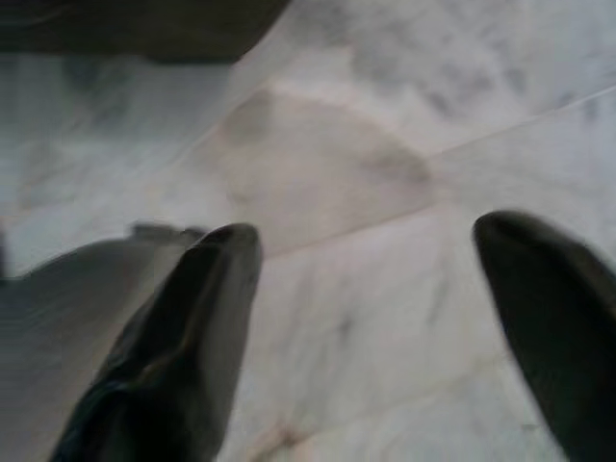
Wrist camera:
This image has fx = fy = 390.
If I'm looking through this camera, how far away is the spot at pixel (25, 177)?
525 mm
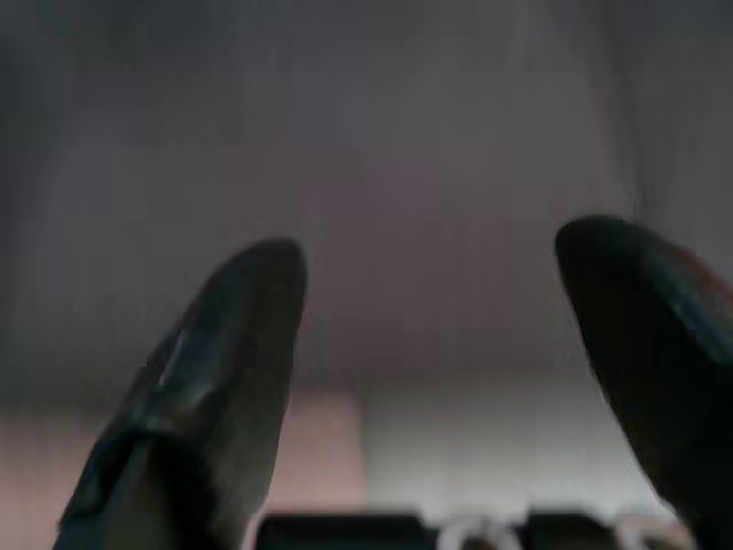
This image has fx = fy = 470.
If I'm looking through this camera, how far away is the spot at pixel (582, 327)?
88 mm
